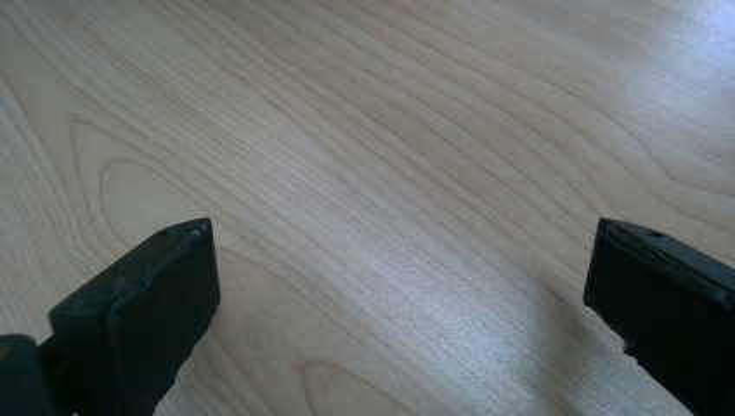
Q1. please estimate depth for the spot at (529, 264)
Options: 3 in | 2 in | 4 in
A1. 4 in

Q2. Where along the depth axis is the spot at (652, 382), counting from the camera?
Options: 4 in | 2 in
A2. 4 in

Q3. How far would I have to move to get from the spot at (420, 73) to the spot at (652, 382) in a straight line?
Options: 5 in | 9 in | 2 in | 3 in
A3. 5 in

Q4. Of the two, the spot at (420, 19) and the spot at (285, 274), which is closest to the camera?
Options: the spot at (420, 19) | the spot at (285, 274)
A4. the spot at (285, 274)

